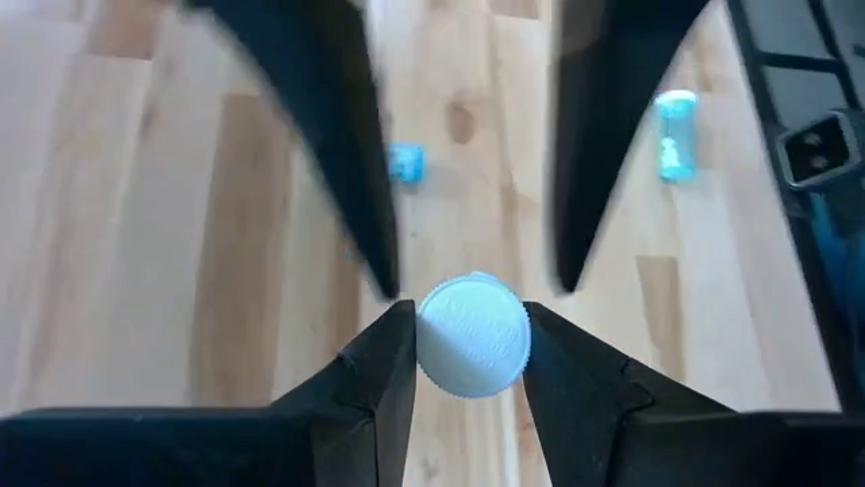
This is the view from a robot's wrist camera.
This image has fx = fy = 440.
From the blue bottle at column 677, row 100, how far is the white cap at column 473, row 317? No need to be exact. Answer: Measured point to point, the blue bottle at column 677, row 100 and the white cap at column 473, row 317 are 30 cm apart.
